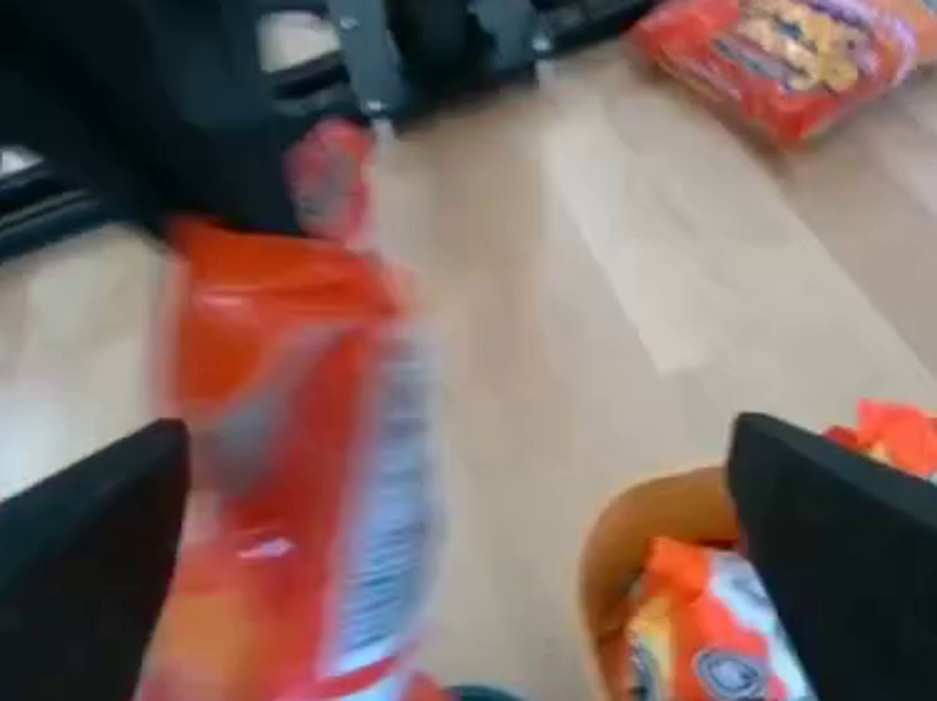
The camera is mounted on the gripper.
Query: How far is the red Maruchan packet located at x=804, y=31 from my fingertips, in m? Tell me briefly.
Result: 0.415 metres from the fingertips.
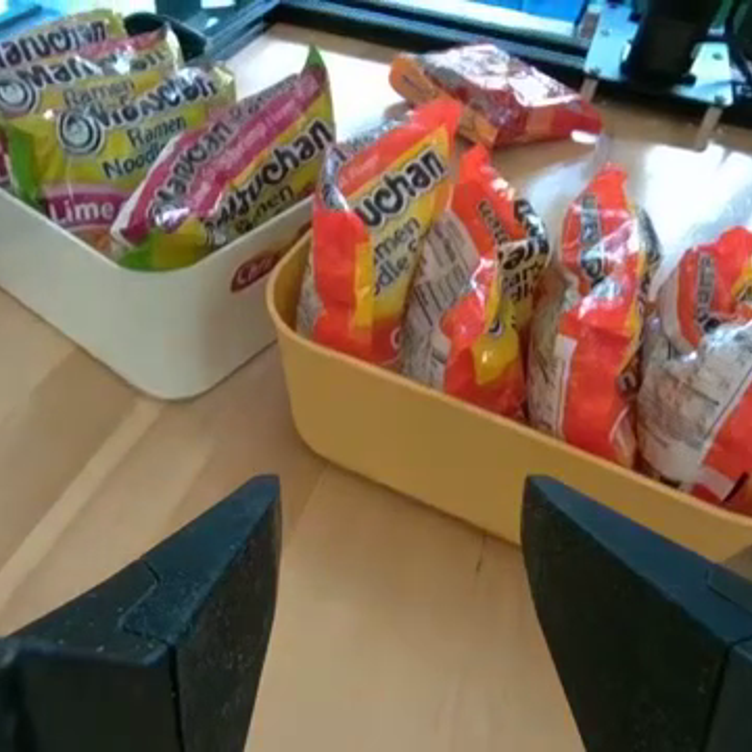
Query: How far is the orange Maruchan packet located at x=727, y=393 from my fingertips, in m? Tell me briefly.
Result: 0.154 metres from the fingertips.
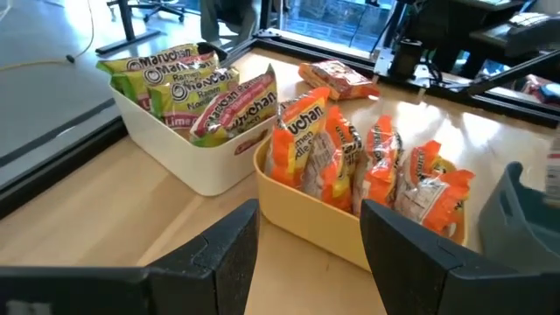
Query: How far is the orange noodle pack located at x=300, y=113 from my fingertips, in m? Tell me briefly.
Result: 0.207 metres from the fingertips.
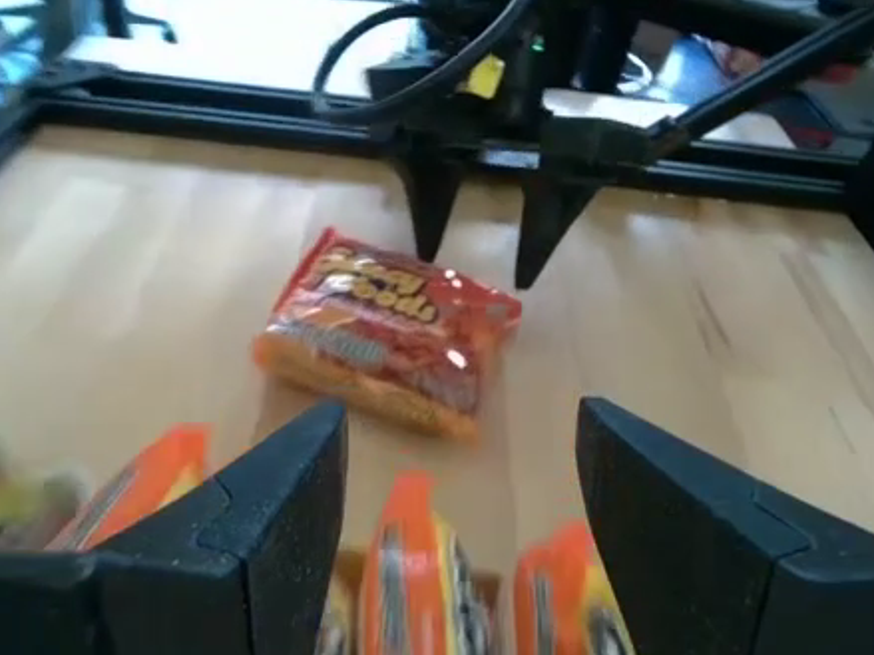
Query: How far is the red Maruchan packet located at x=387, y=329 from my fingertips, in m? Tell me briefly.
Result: 0.253 metres from the fingertips.
